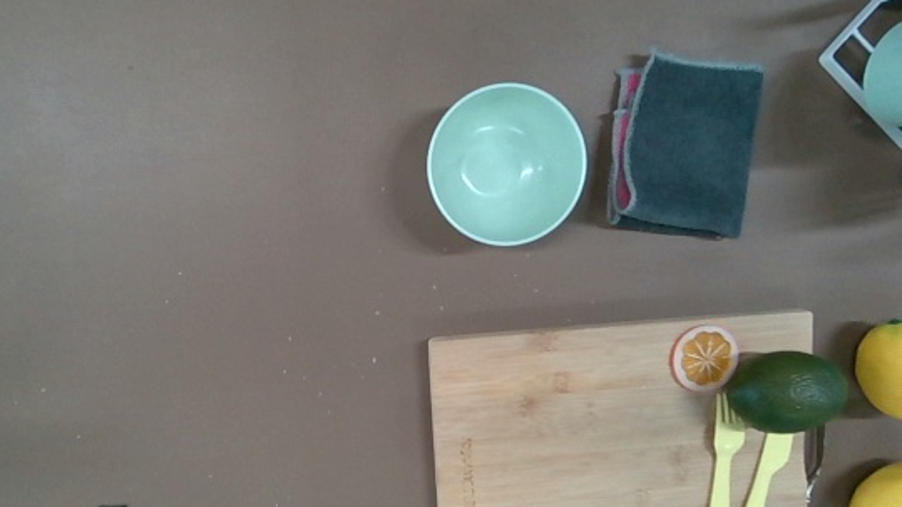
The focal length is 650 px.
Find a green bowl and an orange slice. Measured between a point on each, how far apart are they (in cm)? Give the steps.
Green bowl: at (506, 163), depth ≈ 52.0 cm
Orange slice: at (707, 350), depth ≈ 54.2 cm
Gap in the image plane ≈ 23.2 cm
Depth gap = 54.2 − 52.0 = 2.2 cm
Total distance = √(gap in the image plane² + depth gap²) = √(23.2² + 2.2²) = 23.3 cm
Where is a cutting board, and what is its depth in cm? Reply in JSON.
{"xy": [569, 422], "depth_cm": 55.2}
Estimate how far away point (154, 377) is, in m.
0.554
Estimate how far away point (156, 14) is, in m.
0.511
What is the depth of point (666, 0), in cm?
51.8
